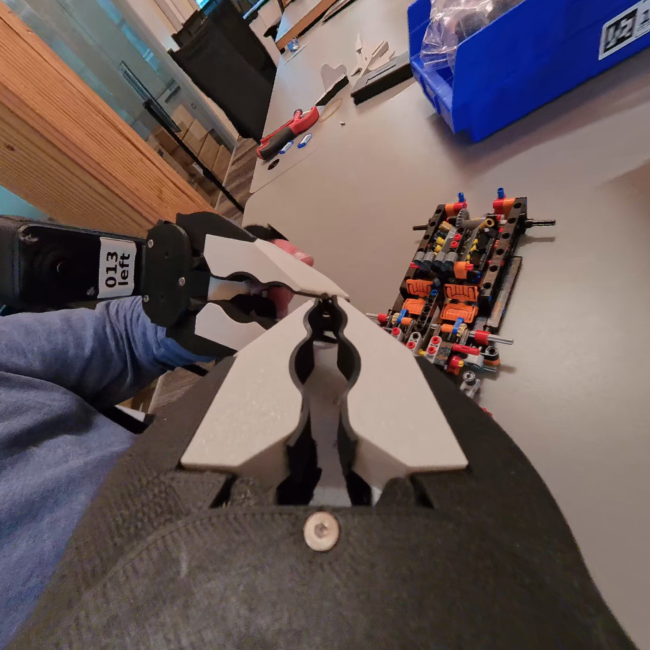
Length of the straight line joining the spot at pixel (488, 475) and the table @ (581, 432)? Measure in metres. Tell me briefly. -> Measured point to point, the spot at pixel (488, 475) and the table @ (581, 432) are 0.162m apart.
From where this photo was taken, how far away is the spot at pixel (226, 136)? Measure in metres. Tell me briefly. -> In this image, the depth of the spot at pixel (226, 136) is roughly 3.915m.
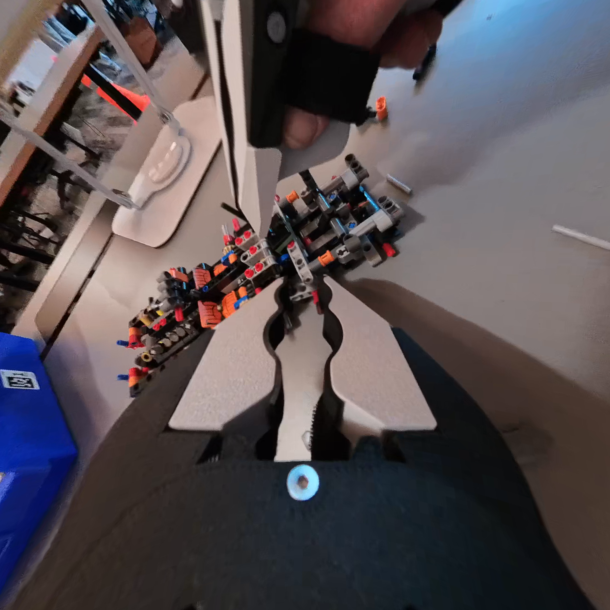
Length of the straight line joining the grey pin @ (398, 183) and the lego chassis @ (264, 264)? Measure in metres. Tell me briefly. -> Measured point to point, the grey pin @ (398, 183) and the lego chassis @ (264, 264) are 0.107m apart.
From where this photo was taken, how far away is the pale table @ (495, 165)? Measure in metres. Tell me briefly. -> In this image, the depth of the pale table @ (495, 165) is roughly 0.154m.
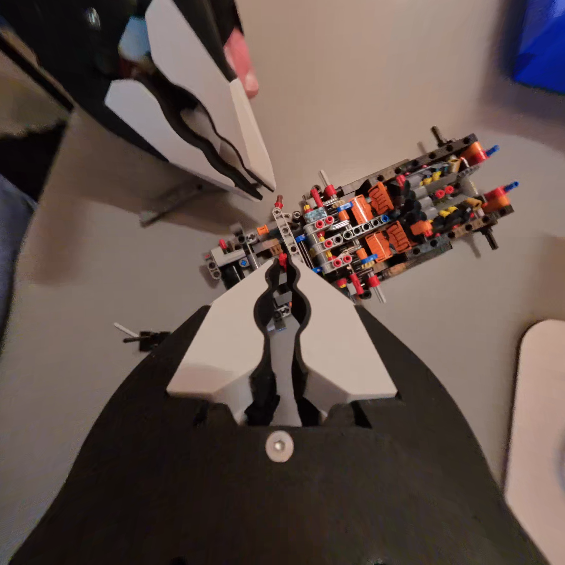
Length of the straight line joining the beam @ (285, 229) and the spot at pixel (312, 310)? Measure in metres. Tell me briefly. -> Measured point to point, the beam @ (285, 229) and the spot at pixel (312, 310) are 0.112m apart.
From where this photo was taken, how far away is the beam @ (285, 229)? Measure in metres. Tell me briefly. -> In this image, the depth of the beam @ (285, 229) is roughly 0.190m.
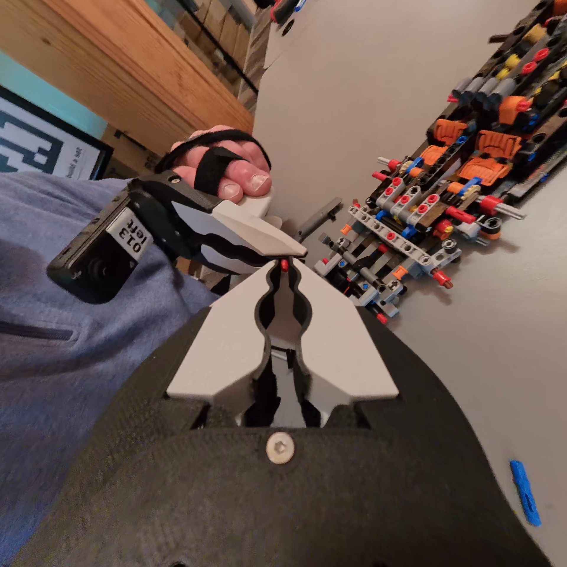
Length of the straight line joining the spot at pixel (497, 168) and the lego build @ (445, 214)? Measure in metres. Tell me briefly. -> Measured point to point, the spot at pixel (497, 168) and the lego build @ (445, 214) are 0.041m apart.
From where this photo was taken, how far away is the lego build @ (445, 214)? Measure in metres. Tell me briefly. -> In this image, the depth of the lego build @ (445, 214) is roughly 0.158m.
